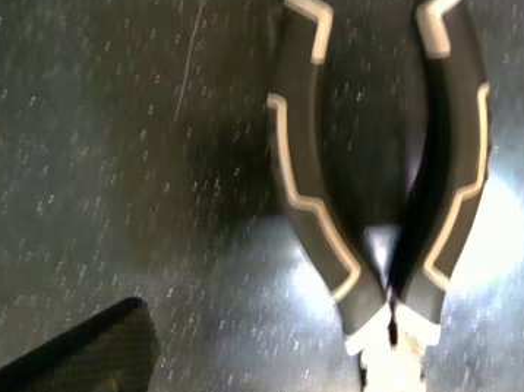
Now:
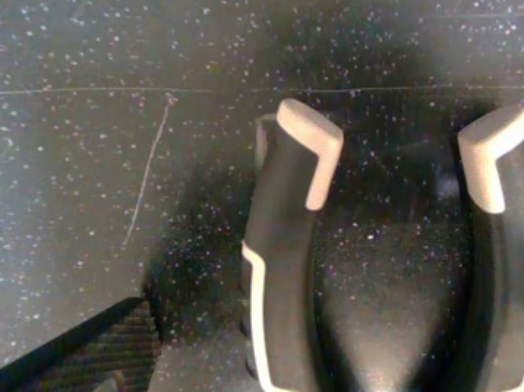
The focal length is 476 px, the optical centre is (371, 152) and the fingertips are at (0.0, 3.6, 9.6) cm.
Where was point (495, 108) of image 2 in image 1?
out of view
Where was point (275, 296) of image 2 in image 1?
[296, 128]
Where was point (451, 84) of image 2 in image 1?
out of view
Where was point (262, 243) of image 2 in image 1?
[283, 89]
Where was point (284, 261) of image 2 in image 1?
[299, 102]
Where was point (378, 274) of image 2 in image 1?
[366, 126]
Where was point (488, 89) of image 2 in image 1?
out of view
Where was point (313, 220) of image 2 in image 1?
[317, 75]
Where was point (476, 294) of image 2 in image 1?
[439, 131]
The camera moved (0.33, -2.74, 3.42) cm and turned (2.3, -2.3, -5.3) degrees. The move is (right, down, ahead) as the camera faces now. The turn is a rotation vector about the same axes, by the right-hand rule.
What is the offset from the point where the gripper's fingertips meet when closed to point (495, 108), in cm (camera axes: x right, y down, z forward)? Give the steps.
In image 1: out of view, so can't triangulate
Estimated depth ≈ 9.3 cm
Right of the camera = (x − centre x) × depth / focal length = (495 − 371) × 9.3 / 476 = 2.4 cm
Down from the camera = (y − centre y) × depth / focal length = (108 − 152) × 9.3 / 476 = -0.9 cm
From the fingertips = (right, down, depth) − fingertips = (2.4, -0.9, 9.3) − (0.0, 3.6, 9.6) = (2.4, -4.5, -0.3) cm
Between the fingers? no
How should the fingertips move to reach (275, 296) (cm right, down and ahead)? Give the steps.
In image 1: (296, 128)
Lens distortion: small
With the camera's turn undone = (296, 128) rotated by (-2.3, 2.3, 5.3) degrees = (317, 141)
Disparity in y = 141 − 296 = -155 px
Pixels from centre = 141 − 152 = -11 px
Depth = (focal length × move down − pixels from centre × move ahead) / disparity = (476 × (-2.74) − (-11) × 3.42) / (-155) = (-1304.24 − (-37.62)) / (-155) = -1266.62 / (-155) = 8.2 cm
Right of the camera = (x − centre x) × depth / focal length = (275 − 371) × 8.2 / 476 = -1.7 cm
Down from the camera = (y − centre y) × depth / focal length = (296 − 152) × 8.2 / 476 = 2.5 cm
From the fingertips = (right, down, depth) − fingertips = (-1.7, 2.5, 8.2) − (0.0, 3.6, 9.6) = (-1.7, -1.1, -1.4) cm
Between the fingers? maybe
